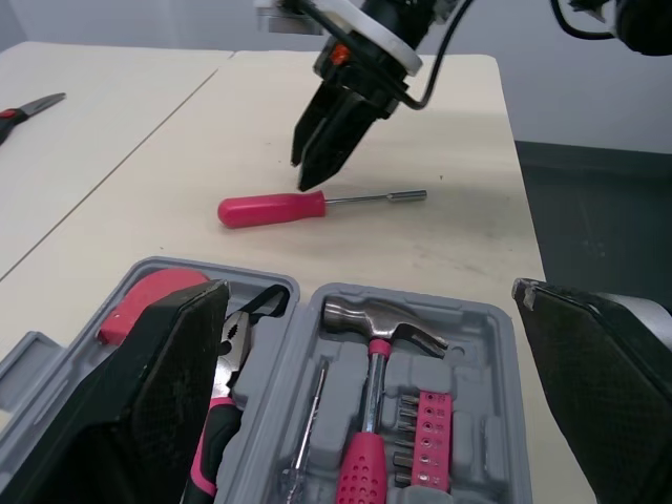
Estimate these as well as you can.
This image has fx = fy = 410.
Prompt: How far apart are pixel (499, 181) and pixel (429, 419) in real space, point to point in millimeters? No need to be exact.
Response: 244

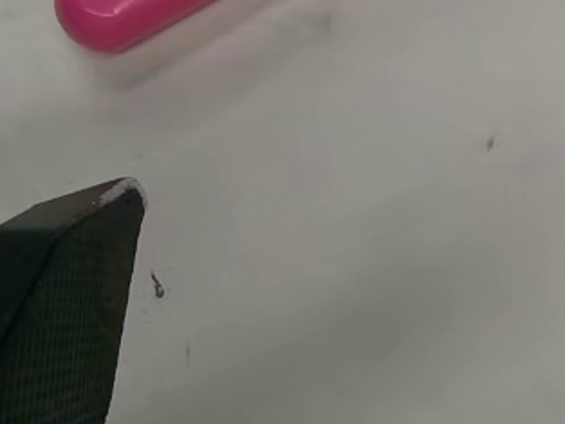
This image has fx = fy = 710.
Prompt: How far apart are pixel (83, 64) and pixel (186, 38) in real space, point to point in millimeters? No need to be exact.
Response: 25

